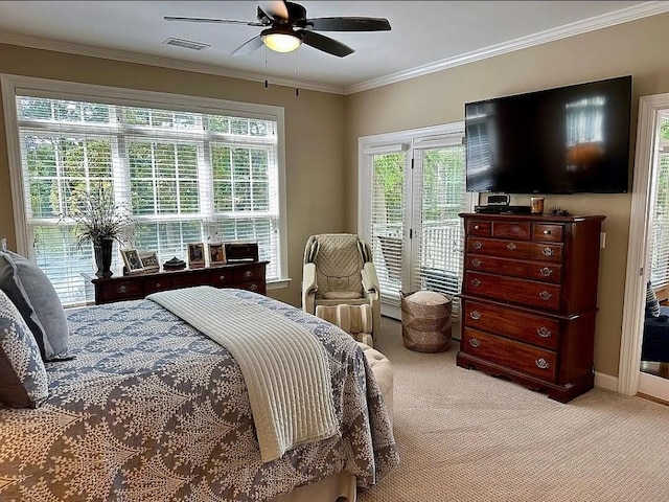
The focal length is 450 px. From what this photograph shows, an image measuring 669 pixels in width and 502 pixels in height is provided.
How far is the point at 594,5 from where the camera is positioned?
3.07 meters

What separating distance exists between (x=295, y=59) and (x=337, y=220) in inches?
84.2

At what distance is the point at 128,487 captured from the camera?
1.59 m

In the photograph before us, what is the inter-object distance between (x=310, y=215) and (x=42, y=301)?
384cm

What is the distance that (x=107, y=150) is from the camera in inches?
165

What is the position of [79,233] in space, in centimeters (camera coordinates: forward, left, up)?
(412, 233, 16)

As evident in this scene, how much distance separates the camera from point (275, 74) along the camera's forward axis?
499 centimetres

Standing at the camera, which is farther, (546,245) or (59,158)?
(59,158)

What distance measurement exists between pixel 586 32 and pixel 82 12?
371cm

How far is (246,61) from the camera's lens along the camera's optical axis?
14.6 ft

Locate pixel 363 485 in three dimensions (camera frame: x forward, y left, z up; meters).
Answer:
(2.22, -0.14, -1.16)

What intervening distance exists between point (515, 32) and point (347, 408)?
3219mm

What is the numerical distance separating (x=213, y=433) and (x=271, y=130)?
4015mm

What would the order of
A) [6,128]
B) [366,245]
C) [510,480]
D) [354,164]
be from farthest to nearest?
[354,164] → [366,245] → [6,128] → [510,480]

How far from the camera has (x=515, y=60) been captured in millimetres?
3900

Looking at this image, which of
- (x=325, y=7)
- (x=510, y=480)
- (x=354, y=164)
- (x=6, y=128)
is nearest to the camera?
(x=510, y=480)

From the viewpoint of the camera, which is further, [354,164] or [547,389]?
[354,164]

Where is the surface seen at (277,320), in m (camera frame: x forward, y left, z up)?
(2.27, 0.29, -0.35)

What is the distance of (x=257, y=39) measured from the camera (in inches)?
114

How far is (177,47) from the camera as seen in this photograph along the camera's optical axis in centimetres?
400

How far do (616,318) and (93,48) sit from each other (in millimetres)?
4906

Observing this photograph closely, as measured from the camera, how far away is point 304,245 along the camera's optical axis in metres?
5.57

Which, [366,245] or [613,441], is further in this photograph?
[366,245]
